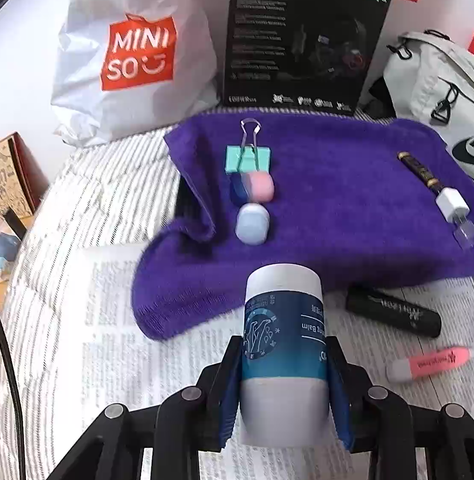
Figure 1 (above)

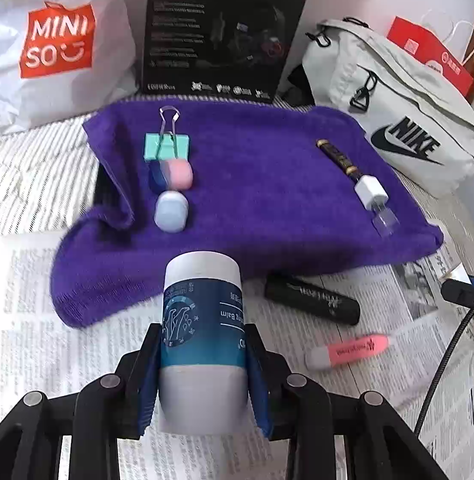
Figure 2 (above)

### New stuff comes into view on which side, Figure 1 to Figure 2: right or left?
Right

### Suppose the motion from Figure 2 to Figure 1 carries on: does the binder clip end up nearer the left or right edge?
Right

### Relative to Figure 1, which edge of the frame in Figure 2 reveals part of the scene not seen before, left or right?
Right

